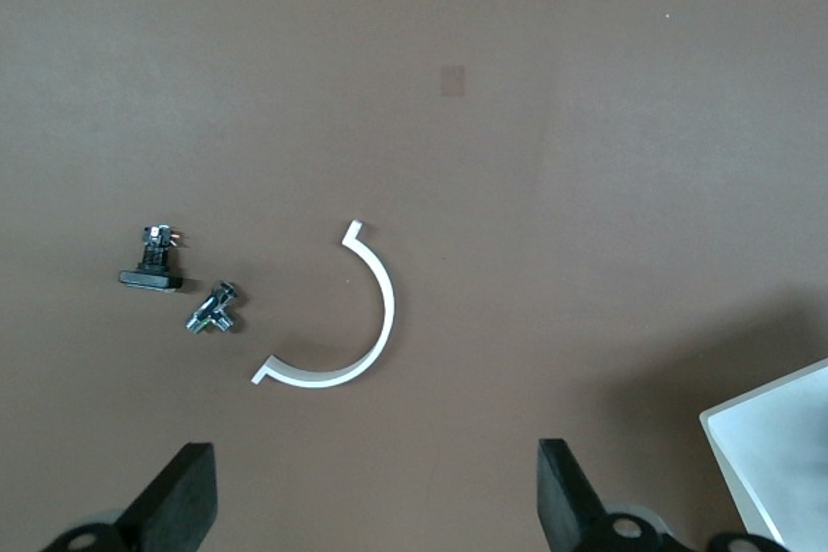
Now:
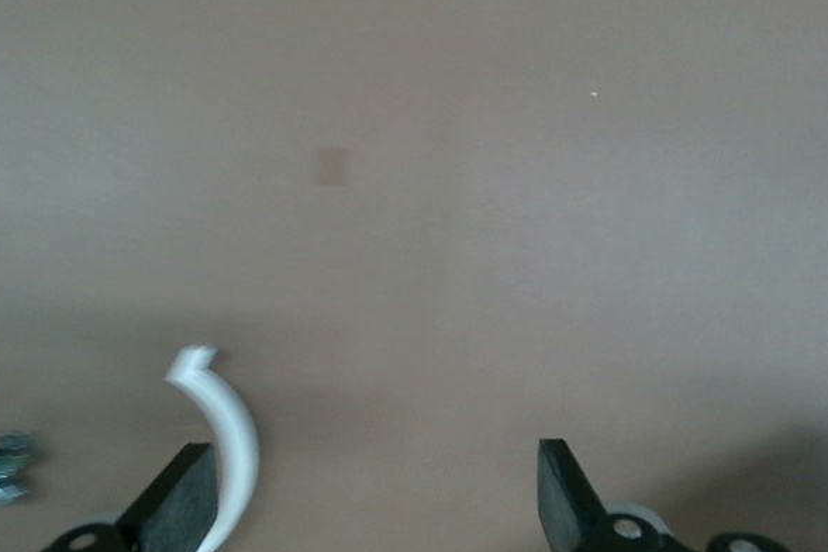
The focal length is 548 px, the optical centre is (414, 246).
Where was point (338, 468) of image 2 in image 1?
[457, 312]
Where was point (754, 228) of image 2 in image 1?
[798, 127]
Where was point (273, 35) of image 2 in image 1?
out of view
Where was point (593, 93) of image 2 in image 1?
[666, 15]
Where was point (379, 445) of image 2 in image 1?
[487, 296]
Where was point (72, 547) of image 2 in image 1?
on the gripper
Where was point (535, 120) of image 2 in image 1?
[617, 39]
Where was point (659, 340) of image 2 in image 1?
[711, 218]
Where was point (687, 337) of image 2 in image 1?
[734, 216]
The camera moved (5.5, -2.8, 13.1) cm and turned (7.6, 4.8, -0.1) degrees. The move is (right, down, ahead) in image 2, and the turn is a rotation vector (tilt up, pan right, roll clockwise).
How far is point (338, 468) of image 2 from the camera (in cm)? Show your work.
In image 1: (457, 312)
Lens distortion: small
With the camera's turn undone = (457, 312) rotated by (-7.6, -4.8, 0.1) degrees = (411, 387)
Shift in y = 387 - 468 = -81 px
Pixels from centre = 387 - 246 = 141 px
Depth = (focal length * move down - pixels from centre * move ahead) / shift = (548 * (-2.8) - 141 * 13.1) / (-81) = (-1534.4 - 1847.1) / (-81) = -3381.5 / (-81) = 41.7 cm
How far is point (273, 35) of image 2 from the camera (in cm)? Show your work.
In image 1: out of view, so can't triangulate
Depth by eye ~ 42.1 cm
